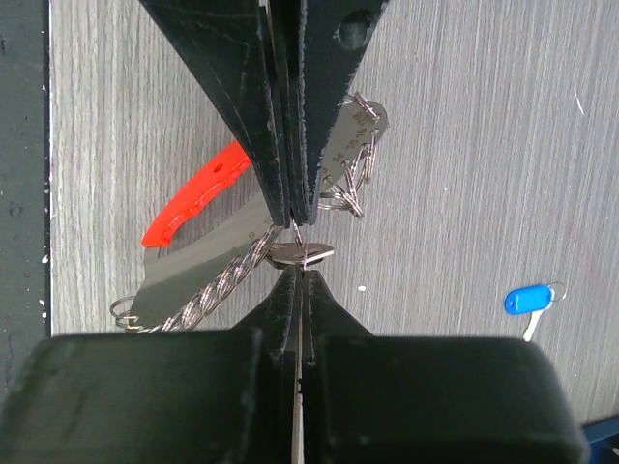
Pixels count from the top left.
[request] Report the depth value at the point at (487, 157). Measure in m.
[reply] About 0.287 m
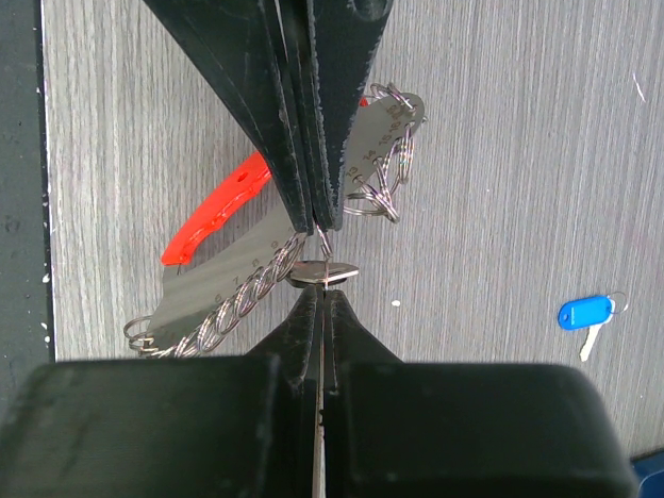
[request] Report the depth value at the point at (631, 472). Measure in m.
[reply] About 0.030 m
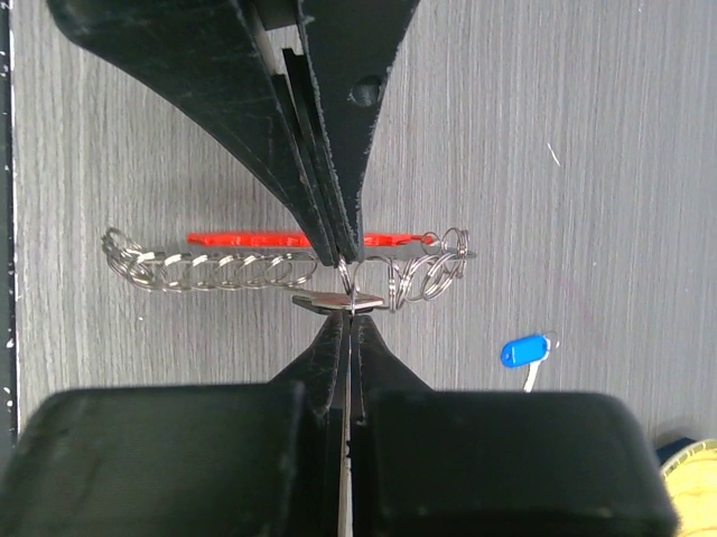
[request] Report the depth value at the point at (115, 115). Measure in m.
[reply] About 0.233 m
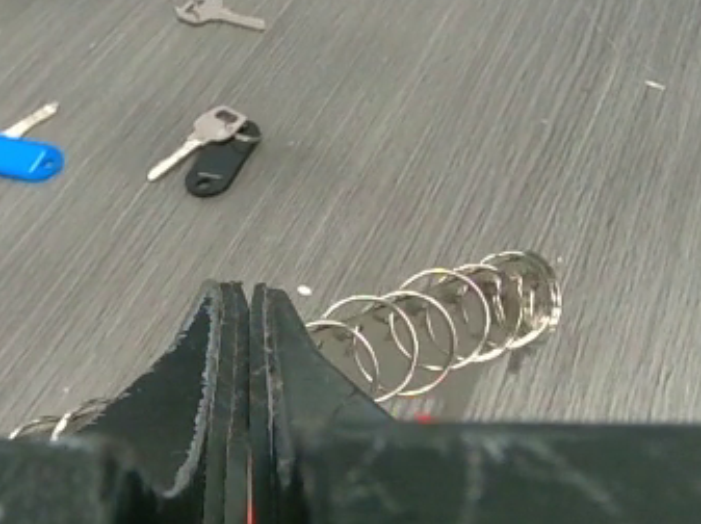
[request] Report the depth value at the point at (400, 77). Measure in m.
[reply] About 0.386 m
